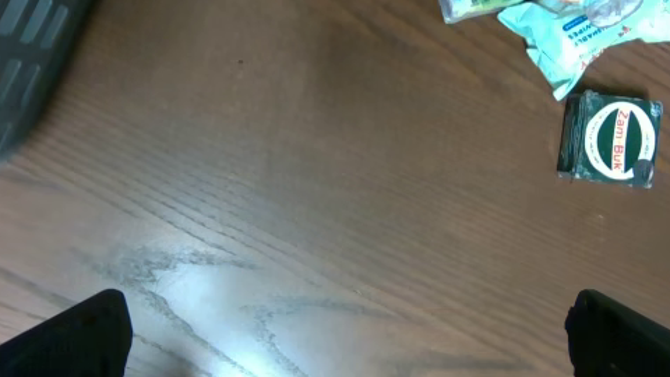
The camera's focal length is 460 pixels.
[request] For my lab report, what is the width of the dark green packet at (x=610, y=126)? [centimeters]
[reply] Approximately 6.5cm.
[request] distance from camera to the dark green packet at (x=610, y=126)? [centimeters]
[reply] Approximately 32.2cm.
